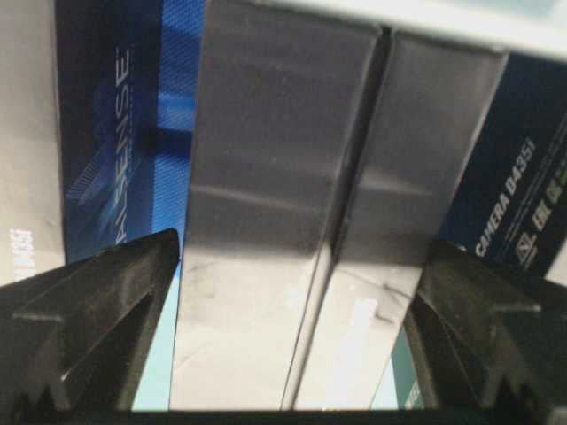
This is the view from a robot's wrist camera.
From the camera's viewpoint, is pixel (x=195, y=373) closer in than pixel (x=319, y=140)? (Y/N) N
From the camera's viewpoint, is pixel (x=540, y=218) closer in than pixel (x=26, y=307)? (Y/N) N
From the camera's viewpoint, is pixel (x=51, y=21) closer in than pixel (x=399, y=280)? (Y/N) Y
Using depth, how far is pixel (x=282, y=150) from pixel (x=26, y=307)? (Unit: inches) Roughly is fine. 2
What is the Euclidean distance between pixel (x=319, y=140) and pixel (x=51, y=21)? (Unit: inches) Roughly is fine. 2
Give the depth of pixel (x=282, y=150) relative to the camera. (Unit: inches) Roughly is fine. 4
